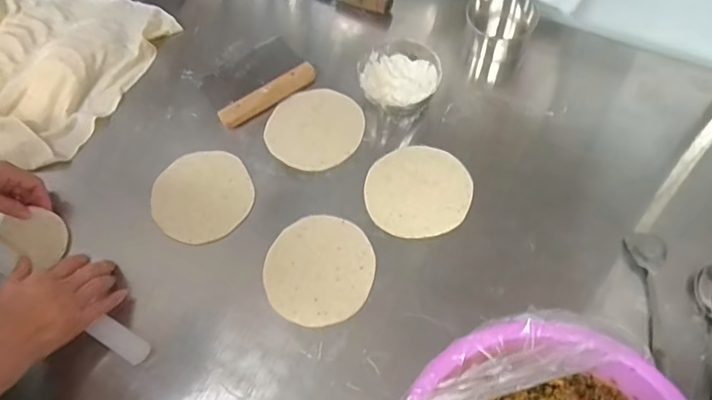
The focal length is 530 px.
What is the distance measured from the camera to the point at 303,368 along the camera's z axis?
1.923 ft

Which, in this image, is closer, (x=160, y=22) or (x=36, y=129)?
(x=36, y=129)

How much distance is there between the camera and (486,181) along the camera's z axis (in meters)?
0.965

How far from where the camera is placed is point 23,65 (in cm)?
79.2

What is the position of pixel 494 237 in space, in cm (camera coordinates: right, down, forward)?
(16.8, 4.6, 64.5)

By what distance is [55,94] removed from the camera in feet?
2.500

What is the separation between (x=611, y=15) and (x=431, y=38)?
27.0 cm

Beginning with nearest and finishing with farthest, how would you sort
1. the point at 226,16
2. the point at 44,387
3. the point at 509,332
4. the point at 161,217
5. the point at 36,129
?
the point at 509,332 → the point at 44,387 → the point at 161,217 → the point at 36,129 → the point at 226,16

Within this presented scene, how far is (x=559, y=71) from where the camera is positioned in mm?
863

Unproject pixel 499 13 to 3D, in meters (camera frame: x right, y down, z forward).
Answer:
(0.210, -0.274, 0.779)

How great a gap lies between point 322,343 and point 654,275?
0.384m

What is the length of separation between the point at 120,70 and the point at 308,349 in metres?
0.505

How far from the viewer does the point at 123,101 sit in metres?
0.772

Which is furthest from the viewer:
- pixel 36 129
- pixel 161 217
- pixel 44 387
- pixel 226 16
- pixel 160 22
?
pixel 226 16

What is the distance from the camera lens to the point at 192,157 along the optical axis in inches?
28.08

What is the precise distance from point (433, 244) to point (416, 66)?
263mm

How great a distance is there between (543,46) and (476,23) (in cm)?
11.5

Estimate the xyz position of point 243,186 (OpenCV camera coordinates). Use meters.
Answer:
(-0.148, -0.017, 0.696)

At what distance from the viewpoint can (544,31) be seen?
79.7 centimetres

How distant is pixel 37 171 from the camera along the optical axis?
72.2cm

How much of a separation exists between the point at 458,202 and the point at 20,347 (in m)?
0.510

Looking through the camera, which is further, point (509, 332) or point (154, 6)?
point (154, 6)

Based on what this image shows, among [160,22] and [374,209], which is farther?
[160,22]
